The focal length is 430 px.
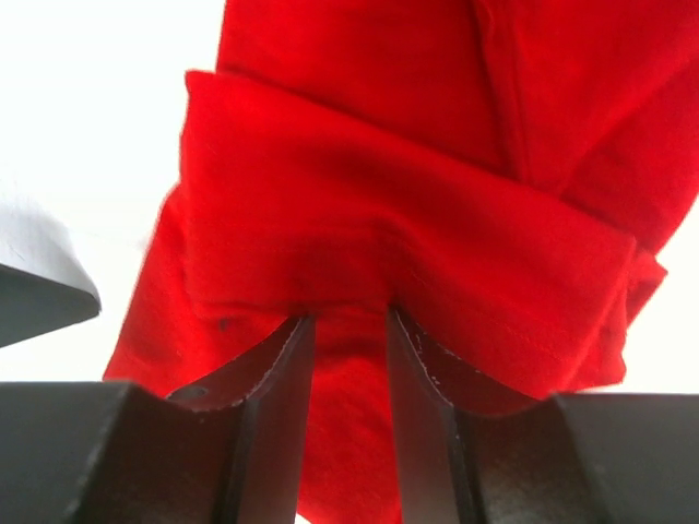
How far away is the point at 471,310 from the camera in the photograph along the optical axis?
0.15 meters

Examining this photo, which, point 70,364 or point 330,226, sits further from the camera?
point 70,364

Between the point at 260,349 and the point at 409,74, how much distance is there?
10.1 centimetres

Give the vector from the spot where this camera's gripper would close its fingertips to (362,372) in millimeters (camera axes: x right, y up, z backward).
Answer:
(6, -27, -17)

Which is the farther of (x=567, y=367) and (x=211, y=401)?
(x=567, y=367)

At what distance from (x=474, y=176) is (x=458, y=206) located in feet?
0.04

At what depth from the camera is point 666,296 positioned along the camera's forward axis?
17.0cm

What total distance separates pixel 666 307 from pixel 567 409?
0.589 ft

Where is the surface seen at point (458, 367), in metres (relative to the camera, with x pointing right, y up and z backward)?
(0.023, -0.023, -0.089)

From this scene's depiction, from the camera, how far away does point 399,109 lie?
5.63 inches

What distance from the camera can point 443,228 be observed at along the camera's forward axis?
14.3 centimetres

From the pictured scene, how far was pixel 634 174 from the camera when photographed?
13.8cm

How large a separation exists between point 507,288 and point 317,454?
103 mm

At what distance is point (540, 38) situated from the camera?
0.12 meters

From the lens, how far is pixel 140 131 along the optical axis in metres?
0.18

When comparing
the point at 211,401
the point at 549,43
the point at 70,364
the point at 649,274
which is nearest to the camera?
the point at 211,401

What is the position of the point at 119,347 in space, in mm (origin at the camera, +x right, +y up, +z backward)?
(-98, -37, -178)

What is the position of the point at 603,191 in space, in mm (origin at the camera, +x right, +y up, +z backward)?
(84, 23, -141)

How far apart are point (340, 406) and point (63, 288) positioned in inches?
5.73

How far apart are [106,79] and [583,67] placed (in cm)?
18.3

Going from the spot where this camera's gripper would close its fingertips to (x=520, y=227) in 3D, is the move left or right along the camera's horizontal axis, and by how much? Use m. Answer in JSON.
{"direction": "right", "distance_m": 0.057}

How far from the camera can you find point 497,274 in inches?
5.66

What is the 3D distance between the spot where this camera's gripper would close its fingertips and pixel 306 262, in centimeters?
2.2

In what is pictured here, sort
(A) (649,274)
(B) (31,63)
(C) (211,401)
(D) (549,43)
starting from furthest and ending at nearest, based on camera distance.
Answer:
1. (B) (31,63)
2. (A) (649,274)
3. (D) (549,43)
4. (C) (211,401)

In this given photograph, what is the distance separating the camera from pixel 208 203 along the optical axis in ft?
0.47

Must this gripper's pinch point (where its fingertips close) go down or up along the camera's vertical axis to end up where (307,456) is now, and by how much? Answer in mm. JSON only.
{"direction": "down", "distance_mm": 65}

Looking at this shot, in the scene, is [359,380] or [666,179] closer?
[666,179]
